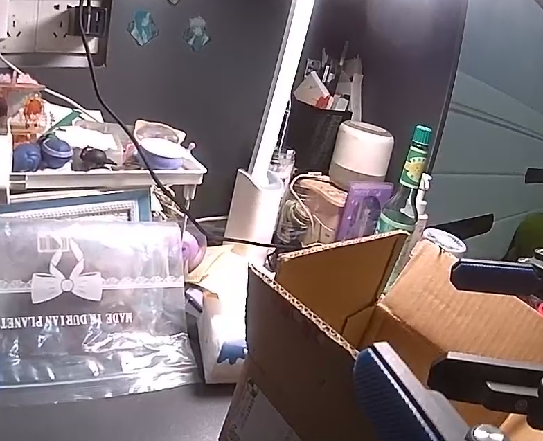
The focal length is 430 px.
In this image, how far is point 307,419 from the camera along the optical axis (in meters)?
0.21

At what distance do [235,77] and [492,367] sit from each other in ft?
1.83

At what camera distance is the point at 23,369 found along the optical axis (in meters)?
0.29

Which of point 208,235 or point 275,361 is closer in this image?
point 275,361

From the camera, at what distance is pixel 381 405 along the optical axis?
0.329ft

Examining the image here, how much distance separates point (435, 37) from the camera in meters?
0.57

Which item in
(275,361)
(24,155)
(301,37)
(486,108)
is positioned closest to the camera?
(275,361)

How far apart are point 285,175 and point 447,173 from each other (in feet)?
1.49

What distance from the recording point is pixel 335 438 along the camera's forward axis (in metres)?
0.19

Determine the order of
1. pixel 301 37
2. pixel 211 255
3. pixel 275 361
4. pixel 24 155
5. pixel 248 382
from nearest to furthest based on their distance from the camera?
pixel 275 361
pixel 248 382
pixel 24 155
pixel 301 37
pixel 211 255

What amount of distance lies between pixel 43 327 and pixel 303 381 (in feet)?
0.78

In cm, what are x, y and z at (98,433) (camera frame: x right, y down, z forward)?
(-13.1, 17.2, 28.8)

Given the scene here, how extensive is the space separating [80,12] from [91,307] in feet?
1.08

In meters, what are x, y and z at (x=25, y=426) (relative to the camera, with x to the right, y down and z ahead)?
(-0.187, 0.169, 0.267)

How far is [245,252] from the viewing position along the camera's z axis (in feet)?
1.76

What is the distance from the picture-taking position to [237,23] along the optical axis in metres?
0.58

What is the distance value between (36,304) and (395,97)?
588mm

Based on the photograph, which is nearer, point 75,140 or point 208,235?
point 75,140

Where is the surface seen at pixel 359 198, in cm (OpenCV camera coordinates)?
(12.9, -3.1, 60.6)

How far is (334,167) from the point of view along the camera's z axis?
64.6 centimetres

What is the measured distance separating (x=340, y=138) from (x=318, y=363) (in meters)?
0.48

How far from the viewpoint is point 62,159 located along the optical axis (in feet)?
1.18

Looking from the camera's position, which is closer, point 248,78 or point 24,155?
point 24,155
